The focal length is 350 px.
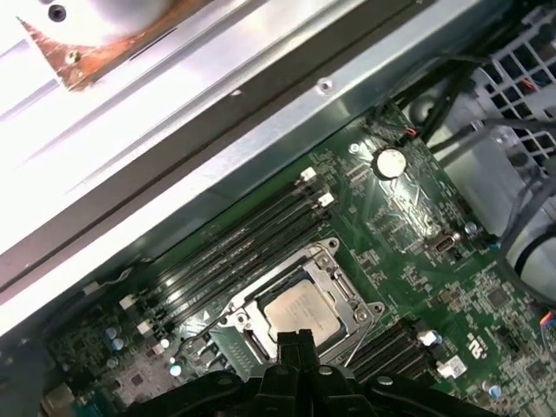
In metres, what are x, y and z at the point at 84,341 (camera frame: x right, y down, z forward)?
(-0.136, 0.092, 0.242)

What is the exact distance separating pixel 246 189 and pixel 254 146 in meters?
0.137

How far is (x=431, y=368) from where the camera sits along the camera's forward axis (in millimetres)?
230

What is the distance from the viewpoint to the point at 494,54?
0.743ft

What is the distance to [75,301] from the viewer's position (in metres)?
0.195

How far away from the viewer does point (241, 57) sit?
0.272m

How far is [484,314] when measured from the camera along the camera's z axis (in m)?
0.244

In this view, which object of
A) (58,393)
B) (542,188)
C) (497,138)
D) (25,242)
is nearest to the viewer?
(25,242)

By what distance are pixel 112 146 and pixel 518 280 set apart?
31.4cm

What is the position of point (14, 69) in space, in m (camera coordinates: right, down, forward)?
(-0.205, -0.112, 0.267)

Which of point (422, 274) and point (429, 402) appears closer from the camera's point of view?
point (429, 402)

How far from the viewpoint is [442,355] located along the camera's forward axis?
24.3cm

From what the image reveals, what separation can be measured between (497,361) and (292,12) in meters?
0.304

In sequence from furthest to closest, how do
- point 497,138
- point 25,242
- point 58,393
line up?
point 497,138 → point 58,393 → point 25,242

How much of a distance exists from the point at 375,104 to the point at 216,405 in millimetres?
214

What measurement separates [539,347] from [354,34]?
0.266 meters

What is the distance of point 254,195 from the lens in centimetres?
24.3

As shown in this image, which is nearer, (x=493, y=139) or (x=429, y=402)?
(x=429, y=402)

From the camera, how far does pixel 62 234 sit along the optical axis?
0.094 metres

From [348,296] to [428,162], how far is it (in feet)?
0.366

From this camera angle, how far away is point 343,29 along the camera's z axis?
95 mm

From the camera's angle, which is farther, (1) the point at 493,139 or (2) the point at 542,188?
(1) the point at 493,139

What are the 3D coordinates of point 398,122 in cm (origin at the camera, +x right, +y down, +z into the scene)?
(8.8, -6.4, 24.7)
